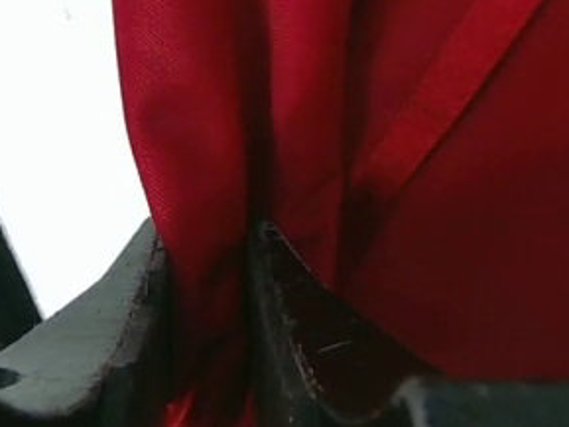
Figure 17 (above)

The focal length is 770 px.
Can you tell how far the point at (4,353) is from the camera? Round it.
Roughly 0.08 metres.

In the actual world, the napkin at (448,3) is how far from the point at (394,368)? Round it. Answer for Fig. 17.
They're about 0.06 metres apart.

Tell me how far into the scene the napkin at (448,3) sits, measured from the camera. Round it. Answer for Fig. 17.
Close to 0.12 metres.

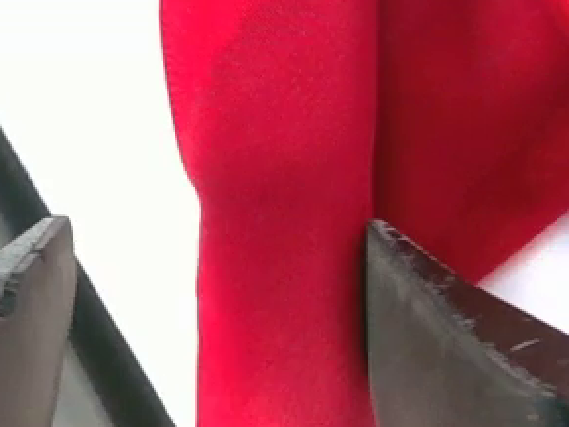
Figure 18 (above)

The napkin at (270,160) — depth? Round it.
0.15 metres.

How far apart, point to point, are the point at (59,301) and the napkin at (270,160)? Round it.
Approximately 0.05 metres.

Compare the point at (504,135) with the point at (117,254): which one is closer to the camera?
I'd say the point at (504,135).

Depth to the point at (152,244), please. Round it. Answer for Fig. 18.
Around 0.26 metres.

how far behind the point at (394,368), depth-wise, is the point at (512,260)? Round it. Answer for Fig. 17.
Depth difference is 0.04 metres.

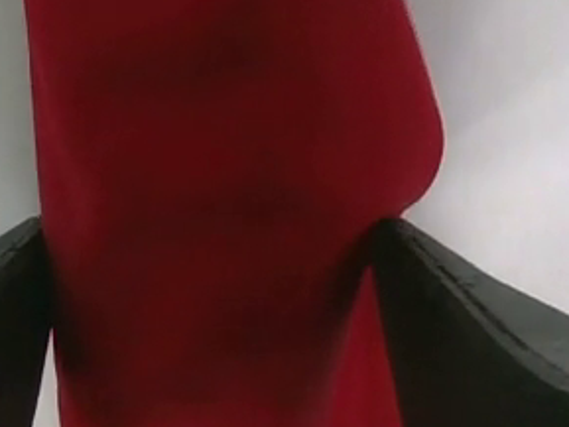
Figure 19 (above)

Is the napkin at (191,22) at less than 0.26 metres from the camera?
Yes

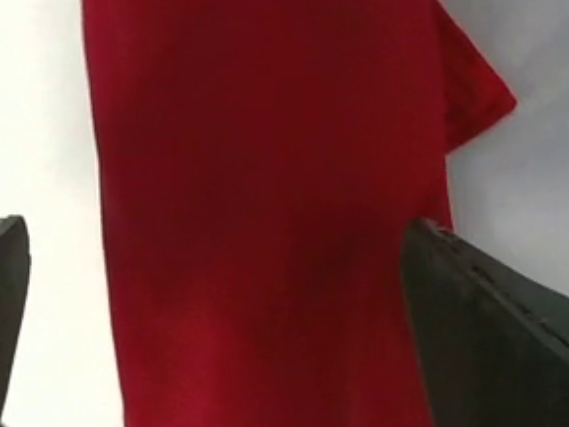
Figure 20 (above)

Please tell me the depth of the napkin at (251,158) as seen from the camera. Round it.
0.15 metres or so.

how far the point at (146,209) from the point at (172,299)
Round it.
0.02 metres

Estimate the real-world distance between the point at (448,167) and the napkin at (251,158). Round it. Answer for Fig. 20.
About 0.04 metres, straight-line.

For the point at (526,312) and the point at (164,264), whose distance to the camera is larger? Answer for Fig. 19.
The farther one is the point at (164,264).

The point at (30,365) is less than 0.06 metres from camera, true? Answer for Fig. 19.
No

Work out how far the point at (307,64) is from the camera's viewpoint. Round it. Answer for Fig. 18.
The camera is 0.15 metres from the point at (307,64).

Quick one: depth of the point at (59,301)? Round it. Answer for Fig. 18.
Roughly 0.13 metres.

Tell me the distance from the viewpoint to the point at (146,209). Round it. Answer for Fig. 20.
Close to 0.16 metres.

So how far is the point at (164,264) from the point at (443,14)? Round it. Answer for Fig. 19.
roughly 0.08 metres

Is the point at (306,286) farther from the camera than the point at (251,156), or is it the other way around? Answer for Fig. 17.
The point at (251,156) is deeper.

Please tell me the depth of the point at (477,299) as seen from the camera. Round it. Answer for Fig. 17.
Around 0.13 metres.

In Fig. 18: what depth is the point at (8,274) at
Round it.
0.11 metres from the camera.

